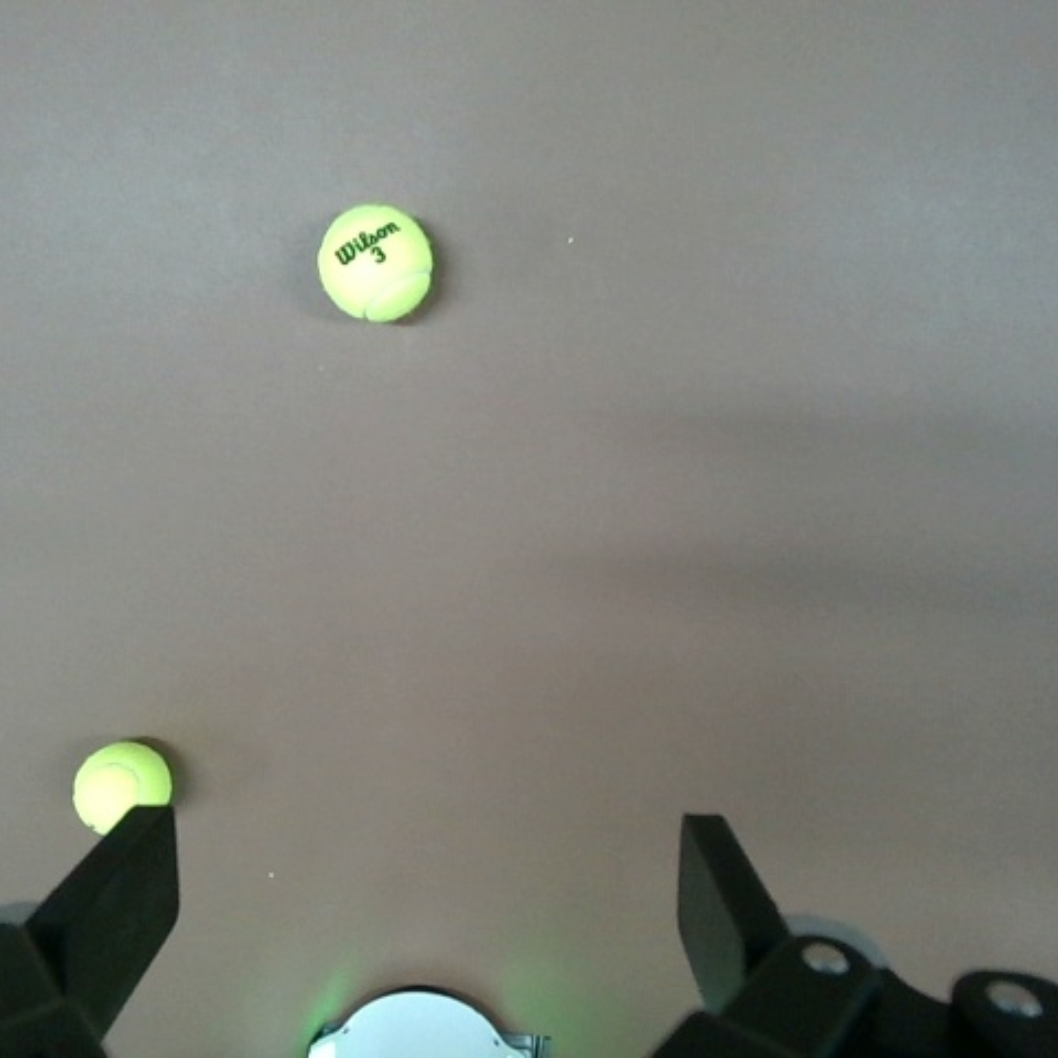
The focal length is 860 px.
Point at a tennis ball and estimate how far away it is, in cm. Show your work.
Pixel: (375, 252)
Opposite edges: (374, 206), (374, 320)
Size in pixels = 320 - 206 = 114 px
Actual size ≈ 6.5 cm
Depth = focal length * actual size / size in pixels = 860 * 6.5 / 114 = 49.0 cm
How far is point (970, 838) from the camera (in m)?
0.653
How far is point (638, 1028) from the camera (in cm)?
70.8
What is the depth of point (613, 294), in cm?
55.3
